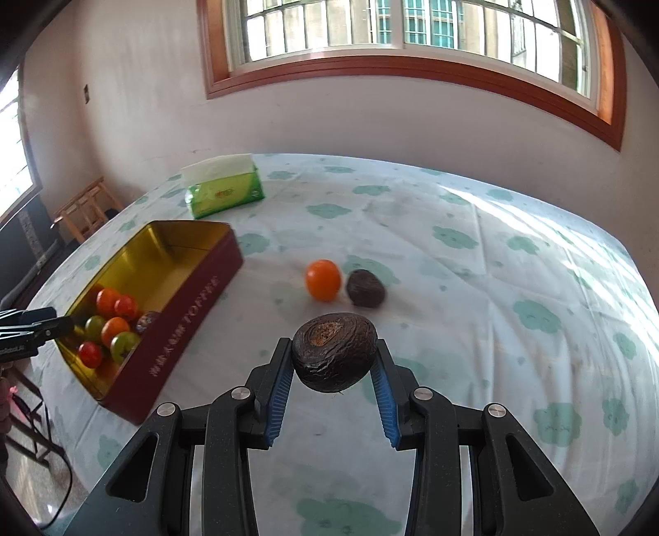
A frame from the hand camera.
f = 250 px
Prompt: Which is physically smaller: the red tomato seen at [323, 276], or the green tissue pack?
Response: the red tomato

Prompt: If the robot picked up the green tomato seen at [124, 341], which horizontal direction would it need to carry it to reach the red tomato seen at [323, 276]?
Response: right

Prompt: Please say whether the dark wrinkled fruit seen at [335, 349] is too wide for gripper fingers that open to 2 centimeters. Answer yes or no.
Response: yes

Prompt: To end up at the green tomato seen at [124, 341], should the dark wrinkled fruit seen at [335, 349] be nudged left or right?
Response: left

